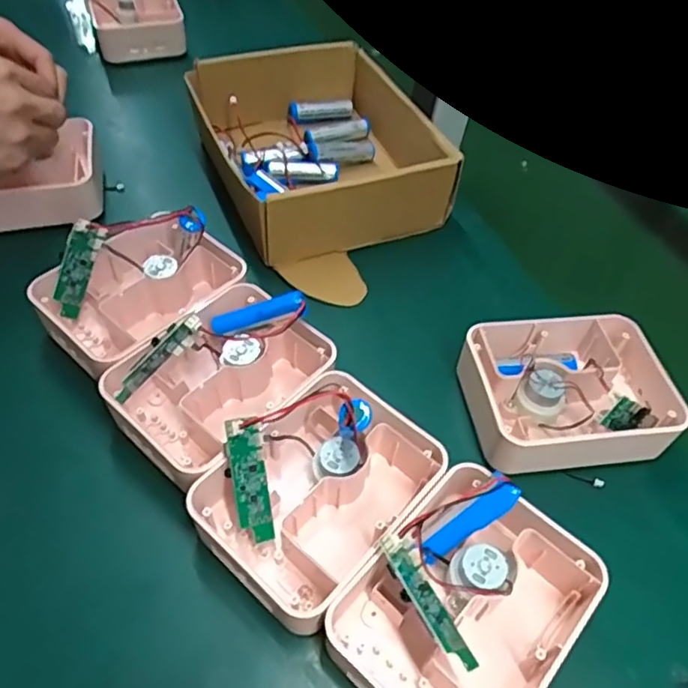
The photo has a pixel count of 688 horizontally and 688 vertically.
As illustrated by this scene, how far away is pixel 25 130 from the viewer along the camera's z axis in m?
0.42

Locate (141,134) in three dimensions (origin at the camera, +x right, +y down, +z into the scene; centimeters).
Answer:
(-25.7, -26.6, 75.3)

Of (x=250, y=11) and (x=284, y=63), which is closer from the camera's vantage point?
(x=284, y=63)

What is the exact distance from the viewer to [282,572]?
335 mm

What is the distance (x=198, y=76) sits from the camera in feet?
1.80

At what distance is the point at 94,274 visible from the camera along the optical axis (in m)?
0.44

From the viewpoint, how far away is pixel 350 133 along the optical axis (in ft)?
1.97

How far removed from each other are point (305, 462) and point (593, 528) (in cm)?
18.6

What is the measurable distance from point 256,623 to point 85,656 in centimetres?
9.1

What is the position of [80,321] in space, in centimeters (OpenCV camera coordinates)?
(-19.2, -1.6, 43.2)

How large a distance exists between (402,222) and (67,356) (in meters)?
0.28

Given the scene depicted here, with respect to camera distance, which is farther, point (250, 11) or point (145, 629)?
point (250, 11)

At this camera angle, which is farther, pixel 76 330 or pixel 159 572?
pixel 76 330

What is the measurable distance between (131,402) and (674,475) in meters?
0.37

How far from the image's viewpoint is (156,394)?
39.8cm

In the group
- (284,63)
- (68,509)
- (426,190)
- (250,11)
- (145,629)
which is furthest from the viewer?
(250,11)

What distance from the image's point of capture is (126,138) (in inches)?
29.15

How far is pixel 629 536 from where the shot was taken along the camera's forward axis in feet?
1.22

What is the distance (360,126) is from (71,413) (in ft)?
1.27

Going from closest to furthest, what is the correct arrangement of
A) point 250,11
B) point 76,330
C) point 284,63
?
point 76,330 → point 284,63 → point 250,11

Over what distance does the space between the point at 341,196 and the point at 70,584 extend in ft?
1.06

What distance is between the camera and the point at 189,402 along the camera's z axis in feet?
1.20

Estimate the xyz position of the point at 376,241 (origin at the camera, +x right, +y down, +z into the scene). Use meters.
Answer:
(0.028, -0.089, 0.514)
